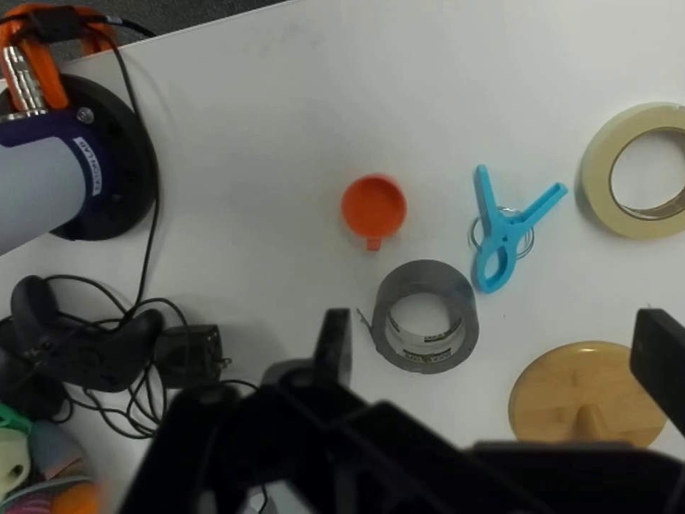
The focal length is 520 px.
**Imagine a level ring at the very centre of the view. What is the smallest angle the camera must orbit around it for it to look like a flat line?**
~65 degrees

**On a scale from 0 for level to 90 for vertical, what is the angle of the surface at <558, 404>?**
~1 degree

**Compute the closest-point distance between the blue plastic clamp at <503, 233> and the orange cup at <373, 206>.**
~2.5 inches

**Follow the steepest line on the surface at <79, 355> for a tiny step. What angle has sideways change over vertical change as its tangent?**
~86 degrees

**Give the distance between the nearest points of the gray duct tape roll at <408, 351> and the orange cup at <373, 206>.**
~1.4 inches

